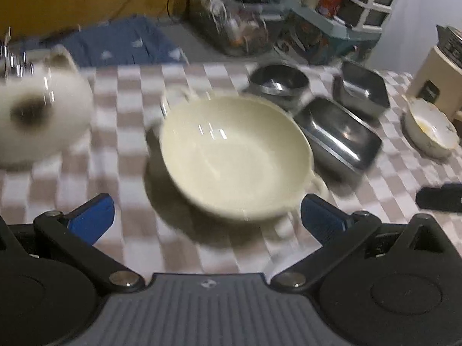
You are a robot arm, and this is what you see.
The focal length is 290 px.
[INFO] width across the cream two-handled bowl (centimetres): 17.8
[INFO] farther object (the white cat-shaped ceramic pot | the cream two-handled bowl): cream two-handled bowl
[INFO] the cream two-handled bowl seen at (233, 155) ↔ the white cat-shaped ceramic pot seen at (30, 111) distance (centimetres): 26.0
